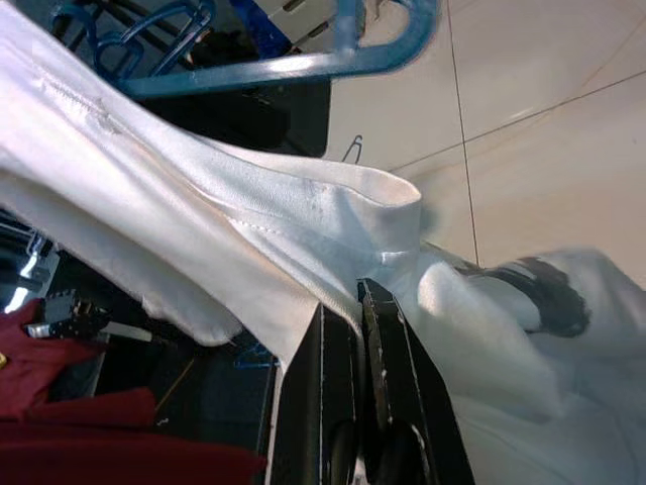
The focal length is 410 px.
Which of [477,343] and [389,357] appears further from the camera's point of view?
[477,343]

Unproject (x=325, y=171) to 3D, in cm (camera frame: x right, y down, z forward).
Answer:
(0.1, -2.2, 13.0)

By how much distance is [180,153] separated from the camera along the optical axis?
0.376ft

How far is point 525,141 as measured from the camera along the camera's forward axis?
0.953m

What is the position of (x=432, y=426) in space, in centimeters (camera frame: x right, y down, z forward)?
(1.8, 3.0, 6.5)

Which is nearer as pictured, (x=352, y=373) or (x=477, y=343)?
(x=352, y=373)

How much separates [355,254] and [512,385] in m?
0.058

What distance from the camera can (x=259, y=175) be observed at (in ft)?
0.380

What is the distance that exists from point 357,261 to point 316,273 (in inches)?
0.72

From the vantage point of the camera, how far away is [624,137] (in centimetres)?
83.1

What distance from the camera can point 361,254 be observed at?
11.9 centimetres

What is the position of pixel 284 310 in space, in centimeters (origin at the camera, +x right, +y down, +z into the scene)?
(-1.1, 2.0, 11.3)

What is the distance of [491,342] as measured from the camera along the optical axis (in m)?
0.116

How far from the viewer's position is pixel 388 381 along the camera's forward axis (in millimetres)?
70

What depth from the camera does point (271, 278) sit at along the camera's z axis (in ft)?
0.373

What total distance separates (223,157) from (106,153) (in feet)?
0.130

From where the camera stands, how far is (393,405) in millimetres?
66

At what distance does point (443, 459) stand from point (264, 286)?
67 millimetres

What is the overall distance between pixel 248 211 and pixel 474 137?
1.053 metres

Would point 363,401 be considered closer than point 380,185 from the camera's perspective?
Yes

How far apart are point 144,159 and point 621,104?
1.044m
